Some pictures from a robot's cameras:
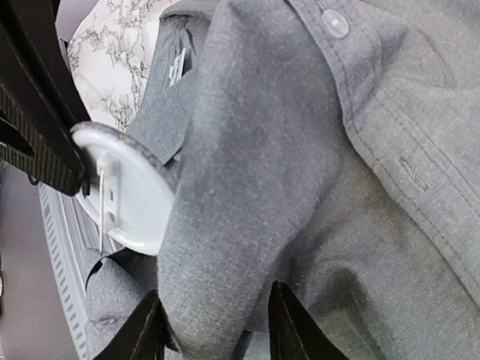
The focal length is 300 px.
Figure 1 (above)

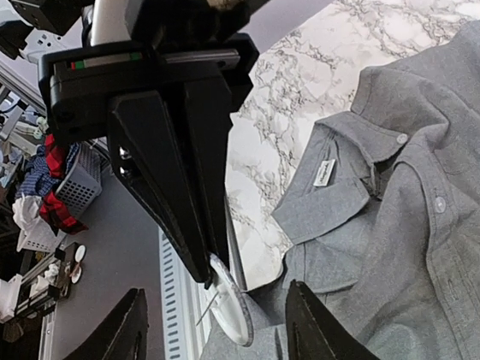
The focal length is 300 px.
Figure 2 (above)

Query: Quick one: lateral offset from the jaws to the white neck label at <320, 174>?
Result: 12.4 centimeters to the right
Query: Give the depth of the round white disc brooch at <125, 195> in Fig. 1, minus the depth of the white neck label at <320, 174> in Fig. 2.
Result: -24.4 centimeters
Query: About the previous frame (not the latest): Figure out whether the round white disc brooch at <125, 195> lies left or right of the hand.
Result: left
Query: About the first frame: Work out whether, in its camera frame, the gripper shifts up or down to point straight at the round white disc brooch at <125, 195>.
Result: up
